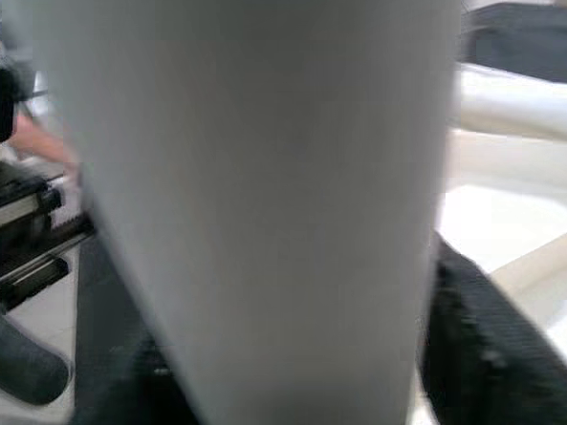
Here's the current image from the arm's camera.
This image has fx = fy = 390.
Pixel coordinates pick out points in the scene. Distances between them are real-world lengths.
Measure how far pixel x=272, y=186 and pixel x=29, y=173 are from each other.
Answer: about 16.6 cm
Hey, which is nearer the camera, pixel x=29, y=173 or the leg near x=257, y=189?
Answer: the leg near x=257, y=189
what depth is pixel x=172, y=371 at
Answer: about 6.1 cm
